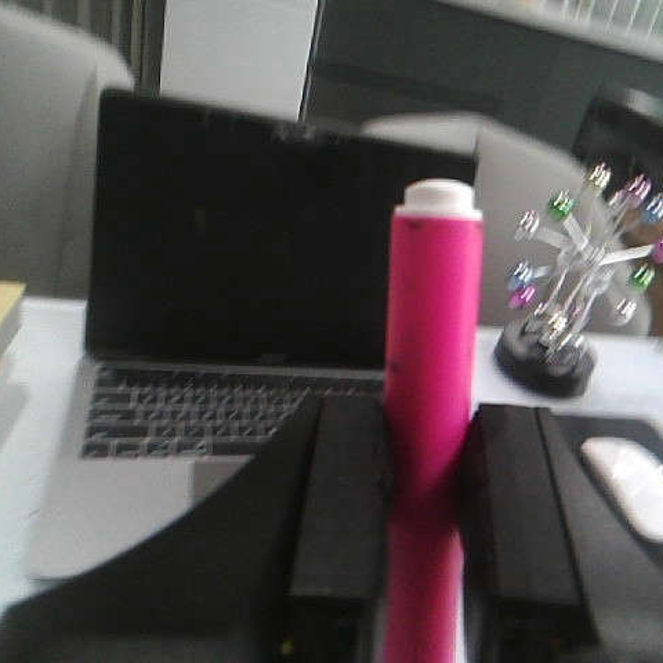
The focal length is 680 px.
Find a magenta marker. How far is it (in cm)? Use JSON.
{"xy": [437, 224], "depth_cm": 10.0}
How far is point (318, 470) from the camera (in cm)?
9.4
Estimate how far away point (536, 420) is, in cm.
10.9
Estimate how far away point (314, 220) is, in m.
0.560
